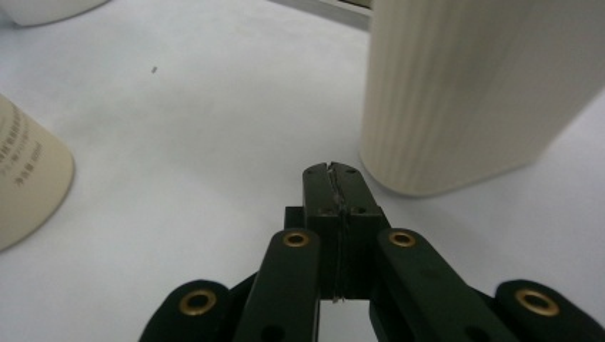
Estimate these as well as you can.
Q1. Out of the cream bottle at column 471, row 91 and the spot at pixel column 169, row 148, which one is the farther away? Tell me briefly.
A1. It would be the spot at pixel column 169, row 148.

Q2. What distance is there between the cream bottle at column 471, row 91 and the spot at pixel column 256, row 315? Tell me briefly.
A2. Around 0.089 m, point to point.

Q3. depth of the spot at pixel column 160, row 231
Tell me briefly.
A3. Approximately 0.156 m.

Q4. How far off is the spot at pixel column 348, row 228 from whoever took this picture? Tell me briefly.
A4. Depth: 0.078 m.

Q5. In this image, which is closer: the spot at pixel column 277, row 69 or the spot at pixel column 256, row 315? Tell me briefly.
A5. Closer: the spot at pixel column 256, row 315

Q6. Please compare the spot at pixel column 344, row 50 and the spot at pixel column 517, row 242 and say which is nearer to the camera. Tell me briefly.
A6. the spot at pixel column 517, row 242

